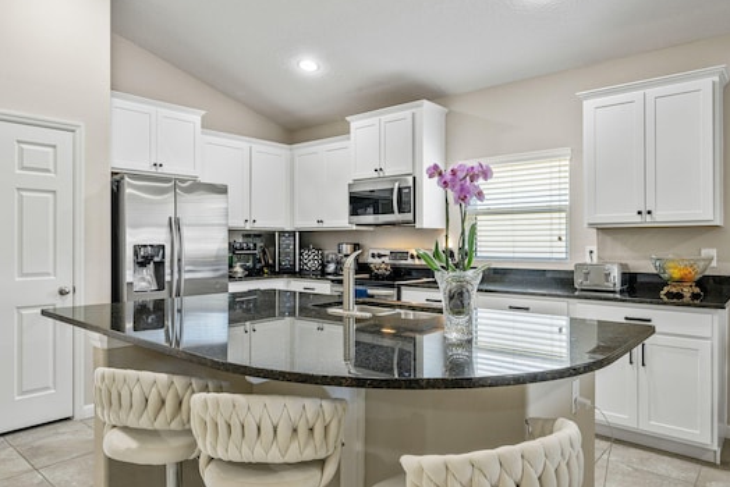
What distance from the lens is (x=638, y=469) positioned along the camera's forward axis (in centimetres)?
297

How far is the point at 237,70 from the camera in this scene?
485cm

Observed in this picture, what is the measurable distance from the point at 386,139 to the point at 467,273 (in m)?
3.06

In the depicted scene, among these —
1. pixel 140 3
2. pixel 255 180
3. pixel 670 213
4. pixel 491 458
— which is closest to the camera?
pixel 491 458

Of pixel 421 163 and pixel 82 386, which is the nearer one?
pixel 82 386

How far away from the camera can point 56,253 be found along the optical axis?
350cm

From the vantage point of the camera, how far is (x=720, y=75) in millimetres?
3212

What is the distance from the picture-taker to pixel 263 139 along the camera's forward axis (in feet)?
19.0

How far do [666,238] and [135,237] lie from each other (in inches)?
149

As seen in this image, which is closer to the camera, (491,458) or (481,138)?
(491,458)

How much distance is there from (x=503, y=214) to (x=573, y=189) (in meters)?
0.61

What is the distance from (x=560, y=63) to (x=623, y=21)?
595 millimetres

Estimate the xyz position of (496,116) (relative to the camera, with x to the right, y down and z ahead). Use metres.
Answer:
(1.11, -1.09, 4.44)

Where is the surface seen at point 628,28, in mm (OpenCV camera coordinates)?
(1733, -1420, 3481)

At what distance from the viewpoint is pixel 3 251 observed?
10.7ft

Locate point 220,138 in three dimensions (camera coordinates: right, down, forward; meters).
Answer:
(-1.43, -1.04, 5.02)

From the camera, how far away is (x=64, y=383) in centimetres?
356

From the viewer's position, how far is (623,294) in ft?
11.2

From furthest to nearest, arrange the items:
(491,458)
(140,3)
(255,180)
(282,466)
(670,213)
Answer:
(255,180) > (140,3) > (670,213) > (282,466) > (491,458)

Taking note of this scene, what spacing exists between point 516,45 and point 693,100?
47.6 inches

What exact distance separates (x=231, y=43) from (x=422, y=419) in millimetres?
3813

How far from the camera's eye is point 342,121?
5590 millimetres

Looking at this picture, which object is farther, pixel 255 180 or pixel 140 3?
pixel 255 180
